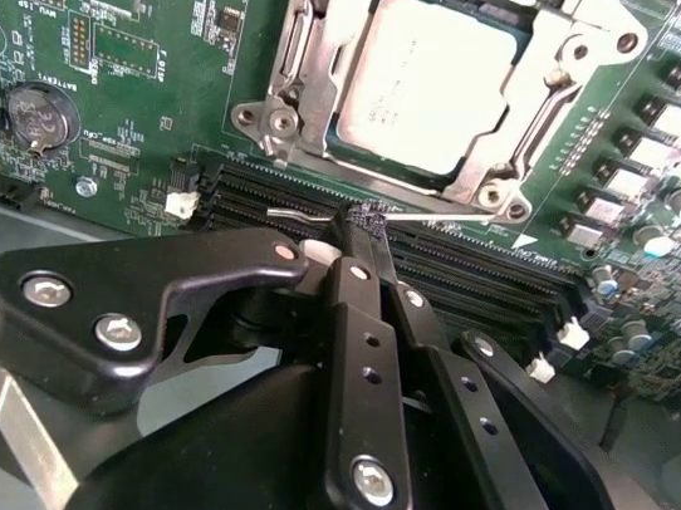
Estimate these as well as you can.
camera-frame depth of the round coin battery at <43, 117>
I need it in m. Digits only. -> 0.163
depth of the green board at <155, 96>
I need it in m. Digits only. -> 0.159
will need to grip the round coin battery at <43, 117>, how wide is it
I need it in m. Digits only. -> 0.023
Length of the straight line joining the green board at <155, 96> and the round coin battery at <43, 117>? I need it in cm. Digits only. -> 3.9
